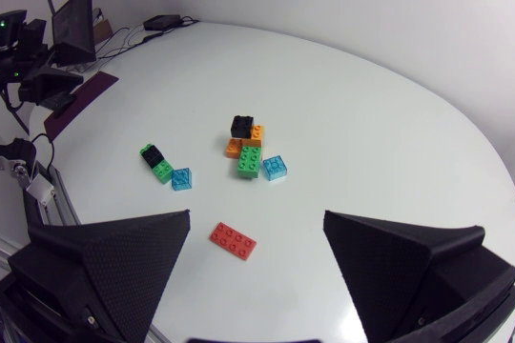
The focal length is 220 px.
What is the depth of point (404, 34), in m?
0.475
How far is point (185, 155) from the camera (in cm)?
40.2
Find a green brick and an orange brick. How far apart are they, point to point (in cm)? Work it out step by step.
Green brick: pixel (250, 161), depth ≈ 33.9 cm
Orange brick: pixel (250, 142), depth ≈ 34.8 cm
Offset in the image plane ≈ 3.1 cm
Depth offset = 34.8 - 33.9 = 0.9 cm
Total distance = sqrt(offset in the image plane^2 + depth offset^2) = sqrt(3.1^2 + 0.9^2) = 3.2 cm
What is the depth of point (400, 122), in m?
0.437
